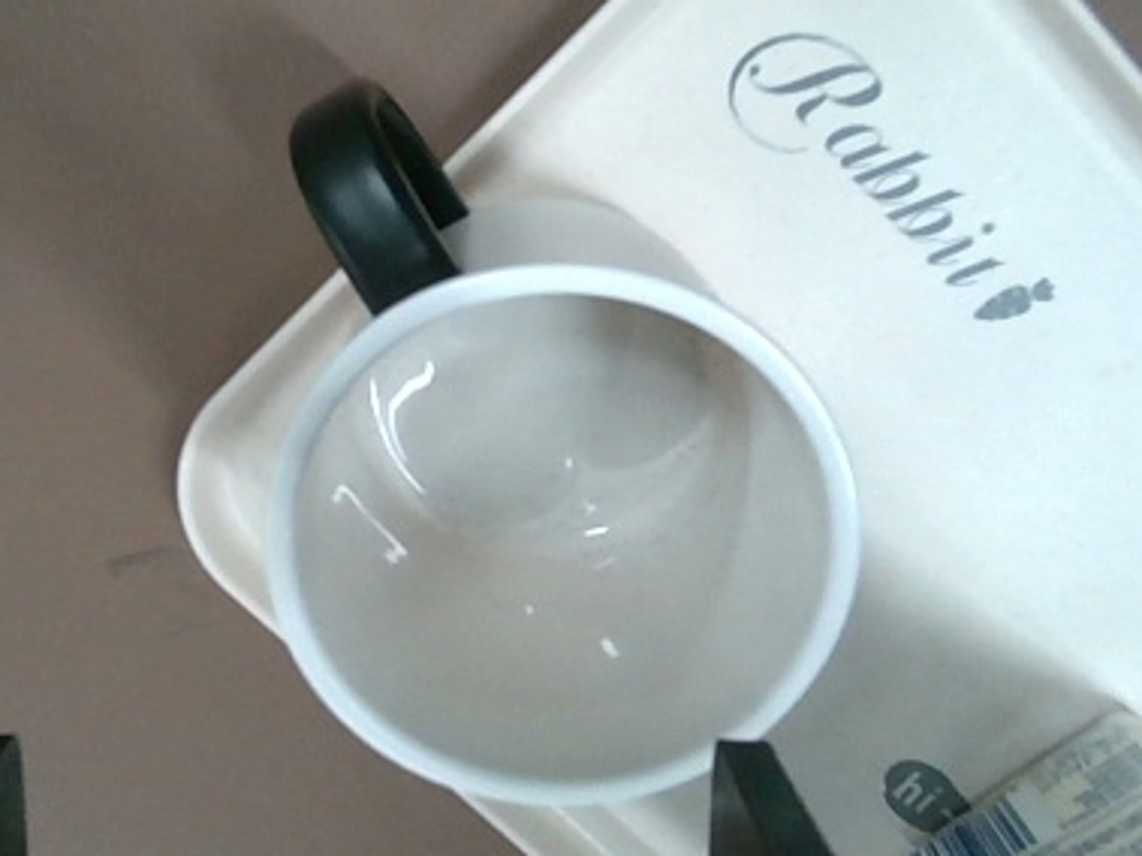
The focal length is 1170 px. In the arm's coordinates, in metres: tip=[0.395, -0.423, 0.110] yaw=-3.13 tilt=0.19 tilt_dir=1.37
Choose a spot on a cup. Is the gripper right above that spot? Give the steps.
Cup: at (561, 544)
Spot straight below the gripper: (414, 493)
Gap right in the image ≈ 0.035 m
Gap up in the image ≈ -0.014 m
Image right, in the arm's axes = (cos(yaw), sin(yaw)) = (cos(-3.13), sin(-3.13)) = (-1.000, -0.012)
Image up, in the arm's axes = (-sin(yaw), cos(yaw)) = (0.012, -1.000)
Move = gap right × image right + gap up × image up = 0.035 × (-1.000, -0.012) + (-0.014) × (0.012, -1.000) = (-0.035, 0.014) m
New position = tip + move = (0.395, -0.423) + (-0.035, 0.014) = (0.360, -0.409) m
Distance to move = √((-0.035)² + 0.014²) = 0.038 m
Lined up (within 0.02 m)? 0.038 ≥ 0.02, so no
